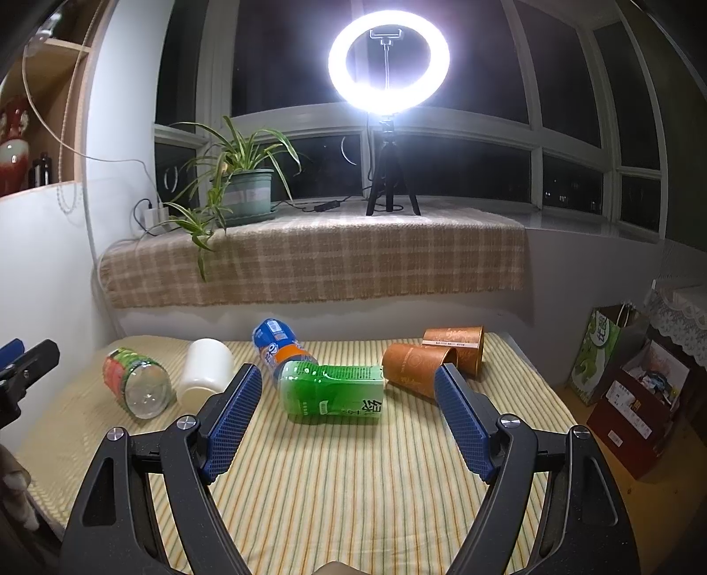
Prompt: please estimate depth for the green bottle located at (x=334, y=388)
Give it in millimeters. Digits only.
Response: 282

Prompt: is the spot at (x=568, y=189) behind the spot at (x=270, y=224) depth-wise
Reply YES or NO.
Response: YES

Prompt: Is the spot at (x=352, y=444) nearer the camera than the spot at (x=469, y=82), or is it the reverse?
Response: spot at (x=352, y=444)

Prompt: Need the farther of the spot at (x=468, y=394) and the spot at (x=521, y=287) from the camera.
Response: spot at (x=521, y=287)

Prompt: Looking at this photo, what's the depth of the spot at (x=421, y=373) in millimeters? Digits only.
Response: 303

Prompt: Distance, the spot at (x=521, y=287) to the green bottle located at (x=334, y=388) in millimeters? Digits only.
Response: 410

